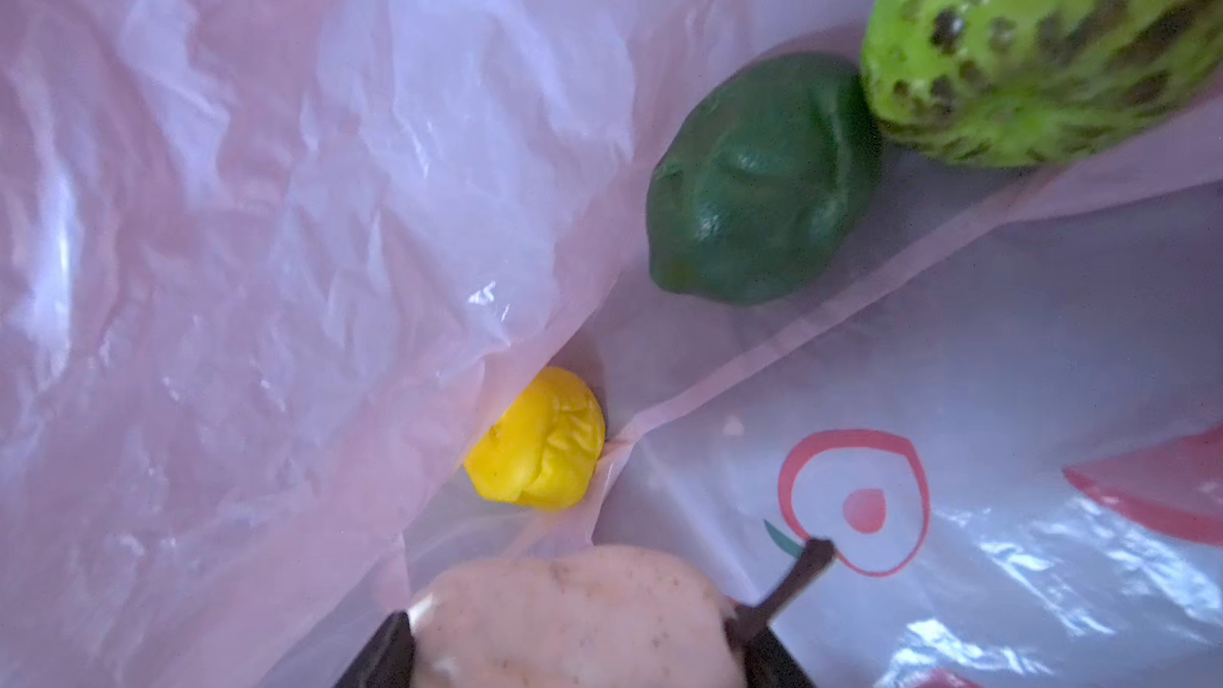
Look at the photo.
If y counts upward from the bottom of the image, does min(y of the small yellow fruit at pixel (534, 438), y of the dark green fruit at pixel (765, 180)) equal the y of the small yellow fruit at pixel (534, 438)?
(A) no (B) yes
(B)
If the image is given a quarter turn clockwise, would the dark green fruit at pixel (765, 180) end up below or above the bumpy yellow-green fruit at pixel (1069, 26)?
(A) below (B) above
(B)
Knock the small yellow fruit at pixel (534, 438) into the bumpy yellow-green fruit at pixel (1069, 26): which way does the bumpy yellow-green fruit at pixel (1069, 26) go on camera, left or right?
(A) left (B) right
(B)
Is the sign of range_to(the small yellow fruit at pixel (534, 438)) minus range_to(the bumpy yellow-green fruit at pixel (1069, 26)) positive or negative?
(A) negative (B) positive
(B)
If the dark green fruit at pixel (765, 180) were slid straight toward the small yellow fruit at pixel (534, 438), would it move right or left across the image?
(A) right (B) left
(B)
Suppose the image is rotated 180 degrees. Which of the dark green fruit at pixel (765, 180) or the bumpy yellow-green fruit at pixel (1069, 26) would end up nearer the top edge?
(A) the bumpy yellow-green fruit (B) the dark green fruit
(B)
